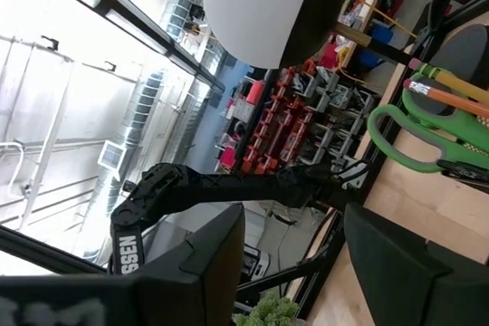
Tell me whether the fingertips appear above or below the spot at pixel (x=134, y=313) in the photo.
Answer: Above.
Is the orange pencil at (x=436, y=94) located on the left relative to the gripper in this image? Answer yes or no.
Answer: No.
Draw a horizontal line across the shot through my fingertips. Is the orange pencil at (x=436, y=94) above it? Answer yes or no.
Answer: Yes.
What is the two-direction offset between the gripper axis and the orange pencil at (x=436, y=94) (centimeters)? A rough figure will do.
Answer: 11 cm right; 3 cm up.
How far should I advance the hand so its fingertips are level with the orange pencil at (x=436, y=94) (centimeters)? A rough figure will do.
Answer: 12 cm.
